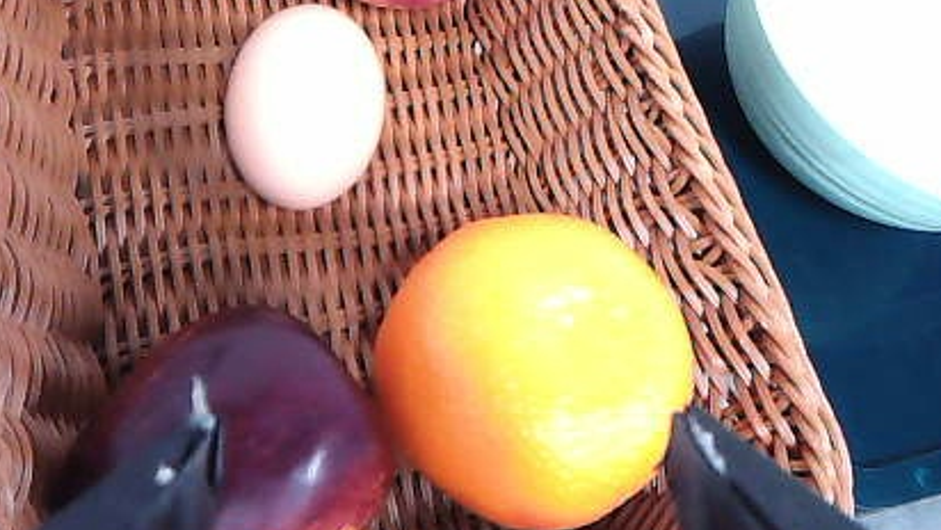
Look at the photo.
**Viewing this photo upside down, on which side of the orange fruit at pixel [531, 364] does the egg at pixel [307, 85] appear: left or right?**
right

**Viewing this photo the right way up, on which side of the orange fruit at pixel [531, 364] does the egg at pixel [307, 85] appear: left or right?**
left

**If the image were flipped top to bottom before planning, on which side, left or right, would the basket at pixel [85, 215] appear?**
left

